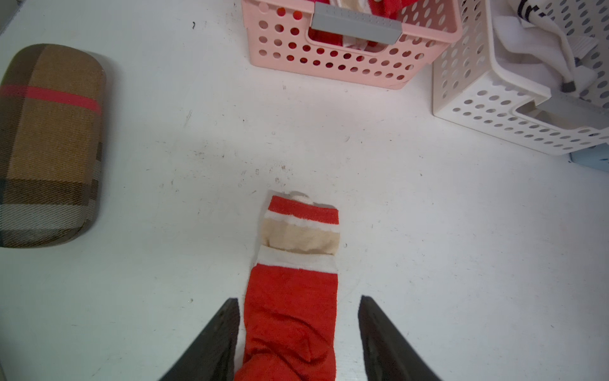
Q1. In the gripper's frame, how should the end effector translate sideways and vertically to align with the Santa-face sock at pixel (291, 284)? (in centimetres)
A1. 0.9 to the left and 7.1 down

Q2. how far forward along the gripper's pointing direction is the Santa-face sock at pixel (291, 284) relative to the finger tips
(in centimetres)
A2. 7.3

